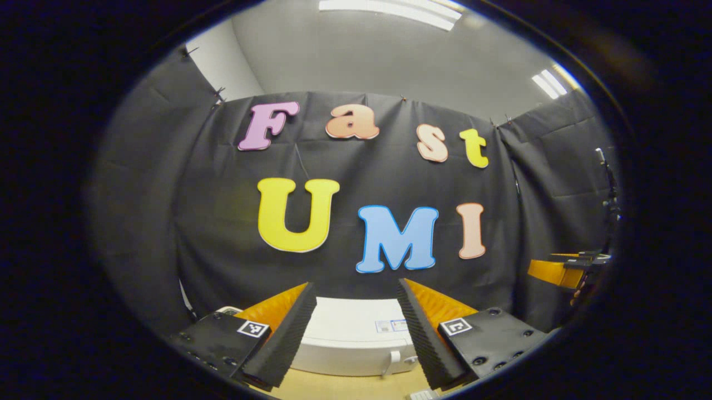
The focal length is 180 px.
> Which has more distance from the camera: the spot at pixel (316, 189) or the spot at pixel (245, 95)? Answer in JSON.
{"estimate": "spot at pixel (245, 95)"}
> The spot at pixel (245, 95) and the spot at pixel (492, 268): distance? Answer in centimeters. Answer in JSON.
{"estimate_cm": 328.8}
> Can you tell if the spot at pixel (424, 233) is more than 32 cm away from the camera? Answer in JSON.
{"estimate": true}
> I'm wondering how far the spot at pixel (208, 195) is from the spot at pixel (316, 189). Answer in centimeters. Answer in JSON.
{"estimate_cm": 54.4}
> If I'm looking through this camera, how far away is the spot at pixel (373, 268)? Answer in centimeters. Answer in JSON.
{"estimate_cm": 69.2}
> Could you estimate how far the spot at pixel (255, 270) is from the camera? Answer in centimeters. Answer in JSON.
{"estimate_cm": 61.3}
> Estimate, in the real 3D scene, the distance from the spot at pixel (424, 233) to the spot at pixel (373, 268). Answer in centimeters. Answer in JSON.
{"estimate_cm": 28.1}
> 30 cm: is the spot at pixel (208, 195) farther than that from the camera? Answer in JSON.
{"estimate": true}
